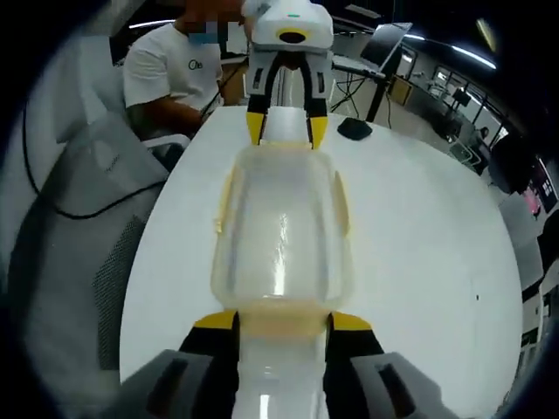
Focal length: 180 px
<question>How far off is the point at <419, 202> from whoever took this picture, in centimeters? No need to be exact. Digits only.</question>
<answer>28</answer>
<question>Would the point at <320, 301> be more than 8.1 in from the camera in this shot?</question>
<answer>no</answer>
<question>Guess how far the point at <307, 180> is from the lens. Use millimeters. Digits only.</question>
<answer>220</answer>
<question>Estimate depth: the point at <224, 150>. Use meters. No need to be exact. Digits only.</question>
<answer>0.30</answer>
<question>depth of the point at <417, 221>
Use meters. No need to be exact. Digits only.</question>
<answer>0.26</answer>
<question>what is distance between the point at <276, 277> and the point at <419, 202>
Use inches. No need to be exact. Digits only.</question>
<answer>12</answer>
